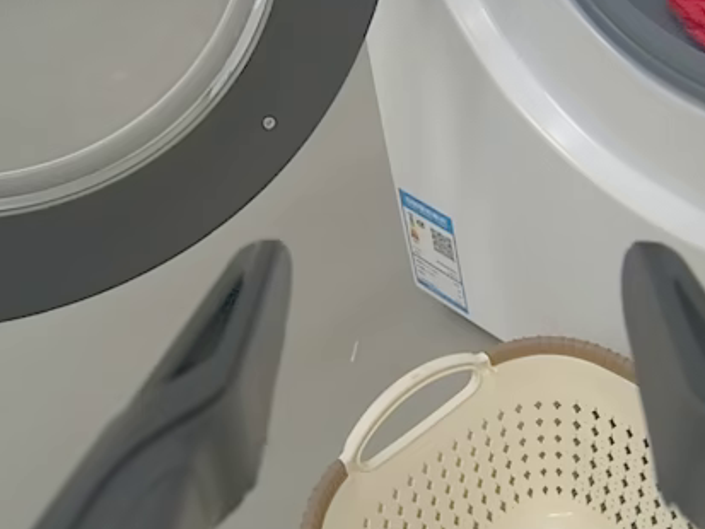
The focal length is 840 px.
1. Is pixel column 410, row 354 out past 180 cm from the camera? Answer in JSON.
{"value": false}
2. Give me the depth of pixel column 192, row 183. Give it in cm. A rough figure will do. Answer in JSON.
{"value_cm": 47}
3. Between pixel column 596, row 410 and pixel column 33, row 442, how much farther out is the latter, in cm? A rough figure will do. Answer in JSON.
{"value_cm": 19}
4. Figure out whether pixel column 456, row 348 or pixel column 482, row 466 is nearer the camera. Answer in JSON.
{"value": "pixel column 482, row 466"}
5. If I'm looking through this camera, how far away is pixel column 611, row 226, in cm? A rough figure will do. Answer in JSON.
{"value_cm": 49}
